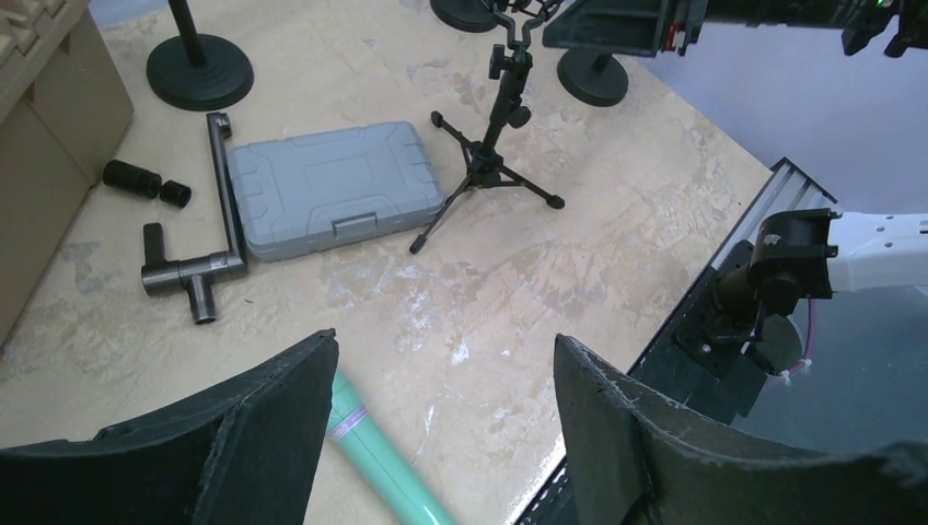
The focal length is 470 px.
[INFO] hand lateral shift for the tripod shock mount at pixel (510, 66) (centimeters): right 4.2
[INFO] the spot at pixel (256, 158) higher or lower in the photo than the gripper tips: higher
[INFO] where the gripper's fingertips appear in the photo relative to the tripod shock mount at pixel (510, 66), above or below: below
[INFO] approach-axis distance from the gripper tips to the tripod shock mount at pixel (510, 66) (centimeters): 30.5
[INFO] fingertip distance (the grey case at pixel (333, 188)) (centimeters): 35.5
